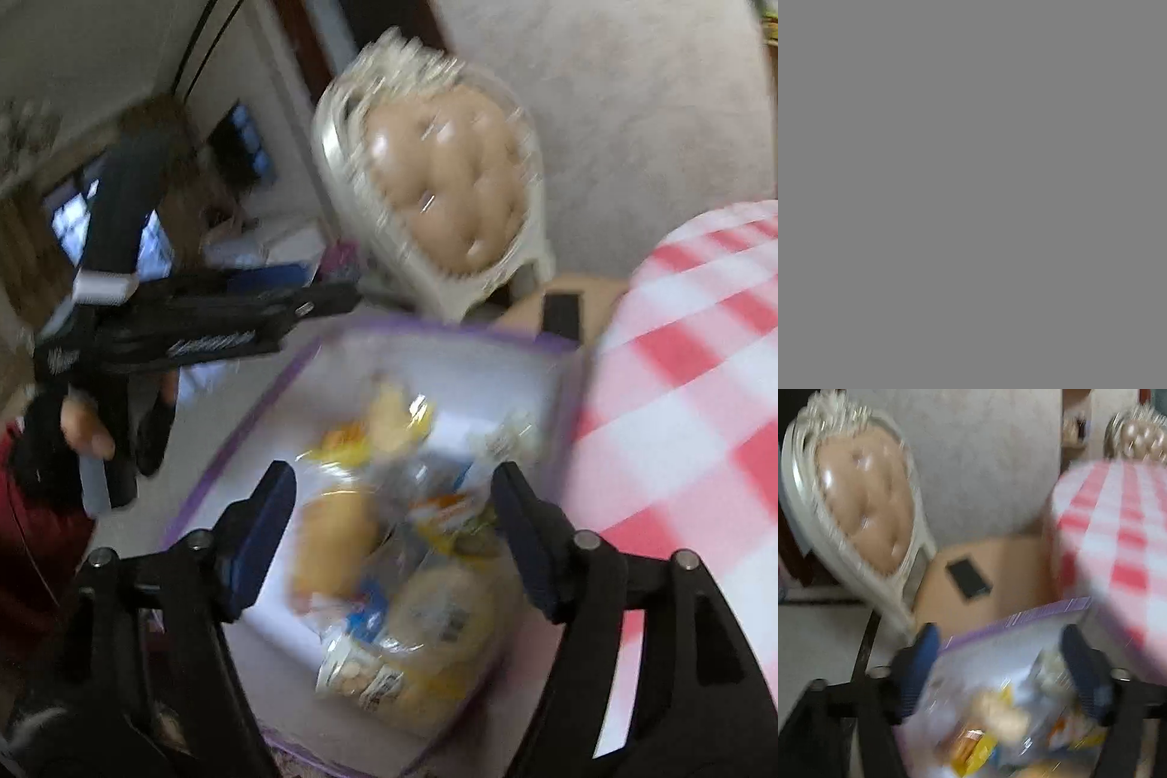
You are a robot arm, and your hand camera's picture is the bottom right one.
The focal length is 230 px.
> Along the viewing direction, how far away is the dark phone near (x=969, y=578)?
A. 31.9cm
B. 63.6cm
B. 63.6cm
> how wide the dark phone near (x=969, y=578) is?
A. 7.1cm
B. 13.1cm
A. 7.1cm
